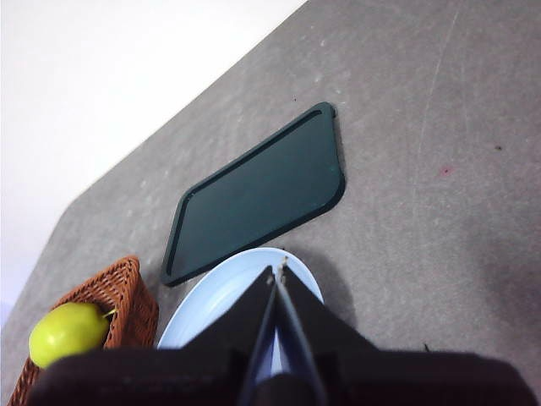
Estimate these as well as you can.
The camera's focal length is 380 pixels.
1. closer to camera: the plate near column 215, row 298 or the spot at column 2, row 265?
The plate near column 215, row 298.
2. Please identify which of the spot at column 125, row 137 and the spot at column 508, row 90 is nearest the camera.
The spot at column 508, row 90.
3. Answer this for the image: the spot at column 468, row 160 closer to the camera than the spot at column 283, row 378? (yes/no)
No.
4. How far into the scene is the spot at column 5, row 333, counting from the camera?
811mm.
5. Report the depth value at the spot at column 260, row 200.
423mm.
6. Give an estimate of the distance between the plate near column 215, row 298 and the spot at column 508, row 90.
311mm.
